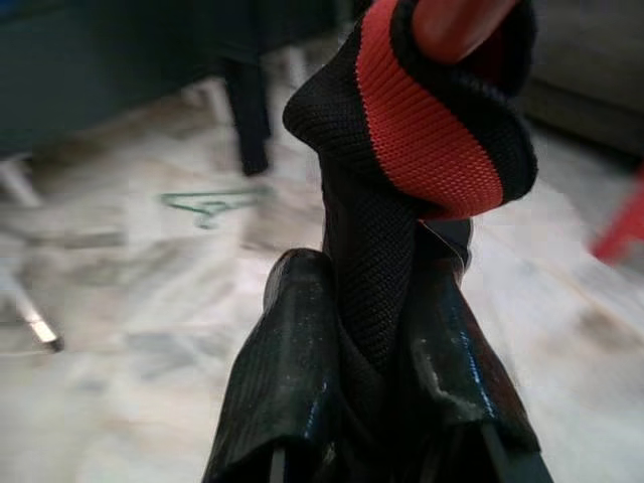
**Question:** What depth would a depth sensor at the camera report for the surface at (606, 290)? Answer in a sentence.
**Answer:** It's roughly 93.7 centimeters from the lens.

**Question:** The surface at (510, 334) or the surface at (517, 190): which one is nearer the camera? Answer in a sentence.
**Answer:** The surface at (517, 190) is the nearer one.

**Question:** Range to the surface at (628, 370)? Tell me briefly.
**Answer:** 83.8 centimeters.

**Question:** Compute the depth of the surface at (106, 460) in camera coordinates. Tell me briefly.
**Answer:** 78.5 centimeters.

